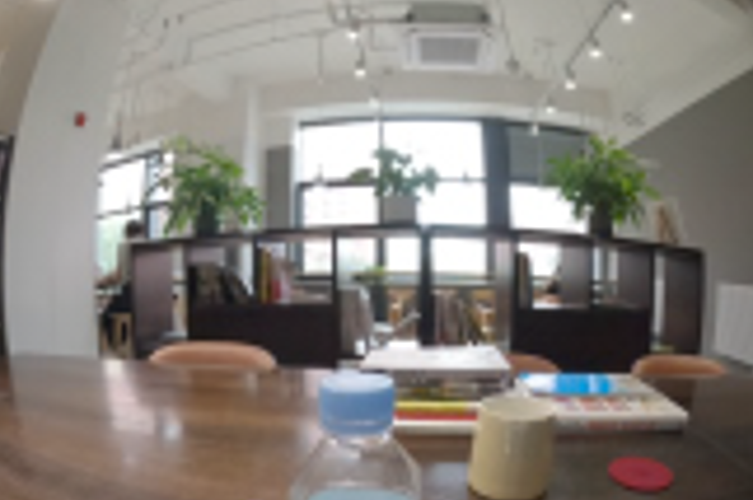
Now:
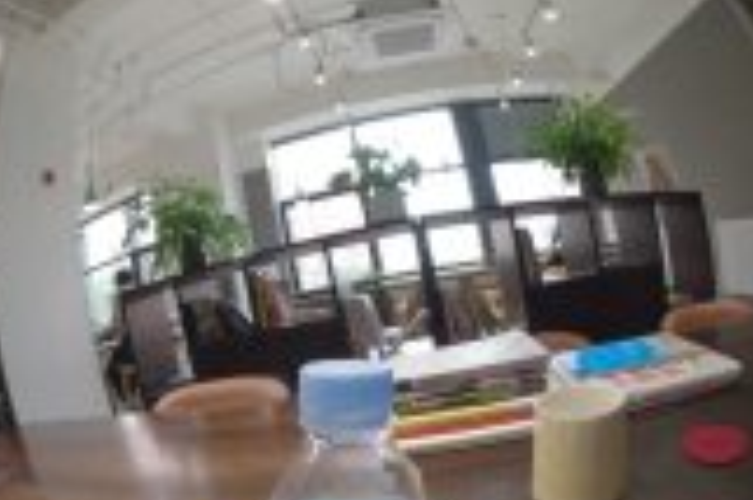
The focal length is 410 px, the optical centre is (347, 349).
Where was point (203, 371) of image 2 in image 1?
[196, 332]
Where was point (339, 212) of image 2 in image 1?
[353, 204]
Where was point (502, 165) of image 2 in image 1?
[521, 187]
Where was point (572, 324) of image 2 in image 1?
[551, 351]
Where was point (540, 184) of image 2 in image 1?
[551, 214]
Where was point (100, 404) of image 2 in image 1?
[90, 346]
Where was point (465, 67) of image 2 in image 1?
[503, 87]
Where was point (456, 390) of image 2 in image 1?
[422, 385]
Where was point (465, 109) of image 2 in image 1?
[495, 126]
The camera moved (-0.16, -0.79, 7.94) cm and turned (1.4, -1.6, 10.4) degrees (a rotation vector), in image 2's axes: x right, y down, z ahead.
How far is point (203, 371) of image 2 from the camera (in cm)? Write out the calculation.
In image 1: (196, 332)
Lens distortion: small
Corrected for the turn = (196, 332) rotated by (-1.4, 1.6, -10.4) degrees = (209, 368)
Shift in x = 209 - 203 = 6 px, too small to triangulate
Depth ≈ 183.7 cm
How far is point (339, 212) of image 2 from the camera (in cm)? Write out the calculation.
In image 1: (353, 204)
Lens distortion: small
Corrected for the turn = (353, 204) rotated by (-1.4, 1.6, -10.4) degrees = (339, 215)
Shift in y = 215 - 212 = 3 px, too small to triangulate
Depth ≈ 599.8 cm
